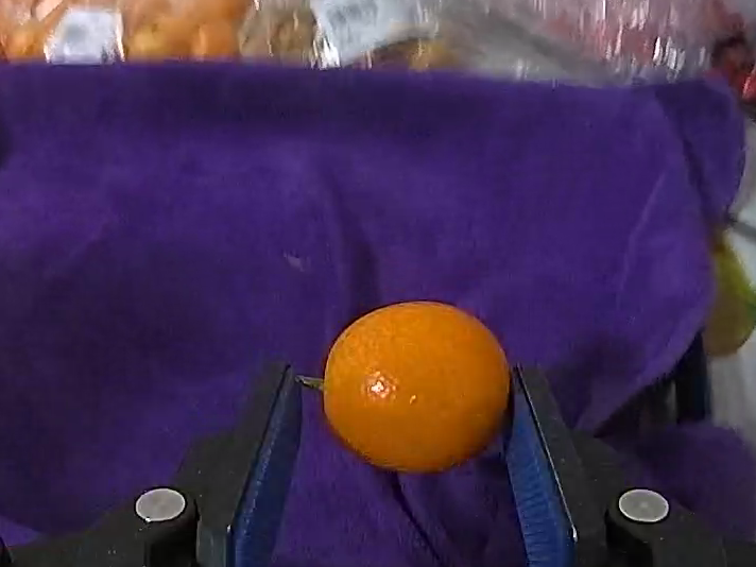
Q: Planning a pinch grasp on the large orange at (415, 381): how wide is it?
A: 1.3 inches
Q: Determine whether the purple towel or the large orange at (415, 381) is closer to the camera.
A: the large orange
